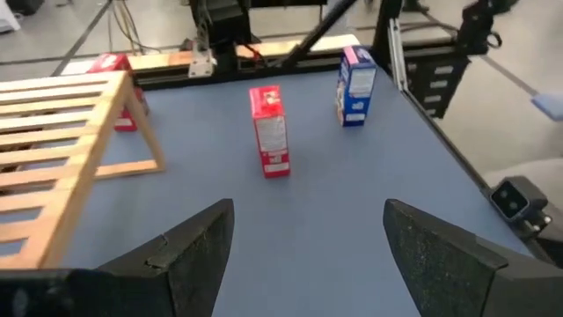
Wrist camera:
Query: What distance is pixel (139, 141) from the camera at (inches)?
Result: The depth is 19.9 inches.
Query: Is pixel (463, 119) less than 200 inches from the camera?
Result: yes
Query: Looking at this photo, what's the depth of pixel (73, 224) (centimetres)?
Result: Around 21.8 centimetres.
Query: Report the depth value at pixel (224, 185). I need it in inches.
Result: I'd say 17.1 inches.
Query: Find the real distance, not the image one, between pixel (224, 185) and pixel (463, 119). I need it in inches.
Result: approx 73.1 inches
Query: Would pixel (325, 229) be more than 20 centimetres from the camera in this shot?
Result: yes
